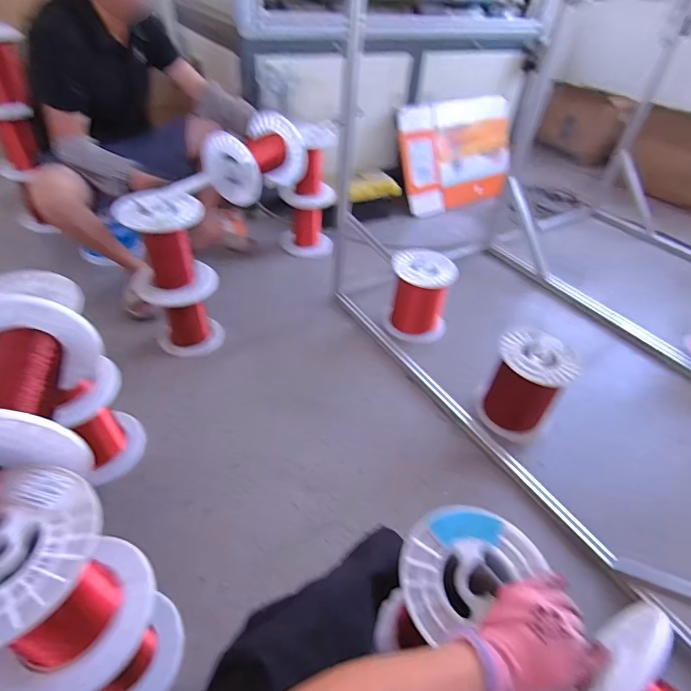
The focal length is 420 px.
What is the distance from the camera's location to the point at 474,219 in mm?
1898

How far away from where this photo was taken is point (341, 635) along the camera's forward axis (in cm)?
41.9

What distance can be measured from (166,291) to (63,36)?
0.685 meters

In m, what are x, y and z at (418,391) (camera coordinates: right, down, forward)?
(0.213, 0.134, 1.232)

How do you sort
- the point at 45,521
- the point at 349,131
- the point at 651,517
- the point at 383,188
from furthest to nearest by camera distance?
1. the point at 383,188
2. the point at 651,517
3. the point at 349,131
4. the point at 45,521

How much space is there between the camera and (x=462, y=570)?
1.575 ft

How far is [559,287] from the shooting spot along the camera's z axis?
5.321ft

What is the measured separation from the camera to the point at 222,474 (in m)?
1.005

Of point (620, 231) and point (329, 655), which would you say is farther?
point (620, 231)

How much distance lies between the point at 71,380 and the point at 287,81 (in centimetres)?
136.7

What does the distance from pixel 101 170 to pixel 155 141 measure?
0.303m

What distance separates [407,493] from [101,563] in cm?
67.0

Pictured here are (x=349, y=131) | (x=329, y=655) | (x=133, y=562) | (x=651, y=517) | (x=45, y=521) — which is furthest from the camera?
(x=651, y=517)

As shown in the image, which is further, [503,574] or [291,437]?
[291,437]

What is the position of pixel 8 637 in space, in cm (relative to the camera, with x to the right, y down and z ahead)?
(-32.3, 28.0, 40.2)

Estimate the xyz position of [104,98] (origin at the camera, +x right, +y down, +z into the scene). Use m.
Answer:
(-0.698, -0.718, 1.219)

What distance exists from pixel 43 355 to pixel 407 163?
1.724m

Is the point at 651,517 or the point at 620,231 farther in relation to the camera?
the point at 620,231

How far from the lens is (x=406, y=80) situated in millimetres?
1878

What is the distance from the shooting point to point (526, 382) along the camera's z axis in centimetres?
109.4

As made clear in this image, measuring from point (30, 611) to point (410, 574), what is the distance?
0.390 m

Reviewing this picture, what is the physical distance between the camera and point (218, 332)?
1337 millimetres

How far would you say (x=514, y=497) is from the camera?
1018mm
